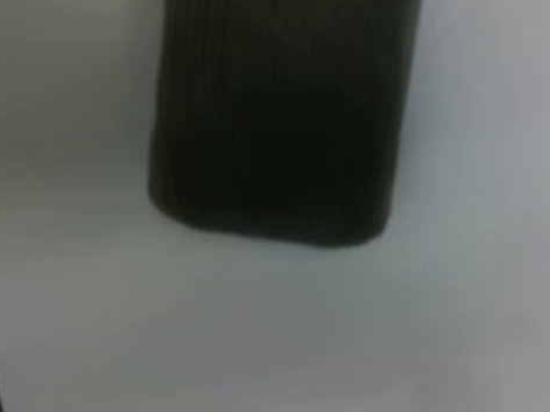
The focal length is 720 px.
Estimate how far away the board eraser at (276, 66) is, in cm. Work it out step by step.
Actual span ≈ 5.5 cm
Edges: (161, 58), (407, 77)
Apparent span = √((407 − 161)² + (77 − 58)²) = 247 px
Depth = focal length × actual span ÷ apparent span = 720 × 5.5 ÷ 247 = 16.0 cm
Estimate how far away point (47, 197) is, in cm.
18.4
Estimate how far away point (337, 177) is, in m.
0.163
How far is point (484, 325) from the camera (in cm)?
19.8
